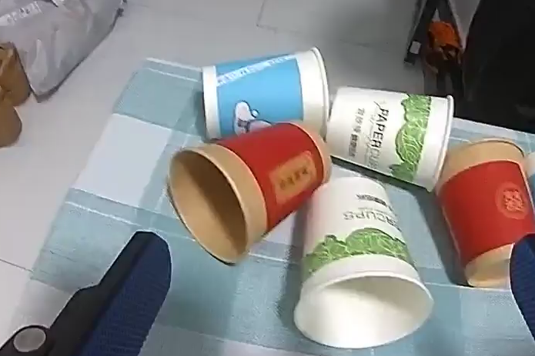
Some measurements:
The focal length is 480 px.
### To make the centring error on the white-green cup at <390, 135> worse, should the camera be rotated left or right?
left

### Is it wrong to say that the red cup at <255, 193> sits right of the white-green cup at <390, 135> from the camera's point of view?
yes

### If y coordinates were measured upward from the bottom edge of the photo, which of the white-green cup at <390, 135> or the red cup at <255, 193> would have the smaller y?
the red cup

